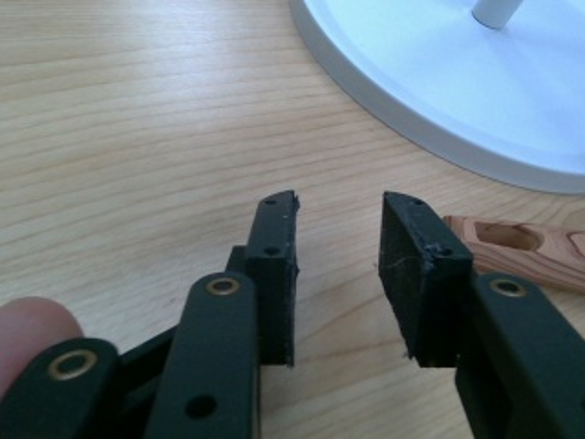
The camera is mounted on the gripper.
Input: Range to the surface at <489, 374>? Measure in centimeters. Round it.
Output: ~6 cm
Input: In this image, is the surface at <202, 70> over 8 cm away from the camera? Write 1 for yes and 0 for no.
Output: 1
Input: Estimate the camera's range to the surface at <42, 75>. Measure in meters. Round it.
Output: ~0.13 m
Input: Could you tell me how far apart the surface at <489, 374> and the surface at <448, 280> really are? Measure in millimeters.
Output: ~17 mm
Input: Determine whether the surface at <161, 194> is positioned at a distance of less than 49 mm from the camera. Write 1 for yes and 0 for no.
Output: 0
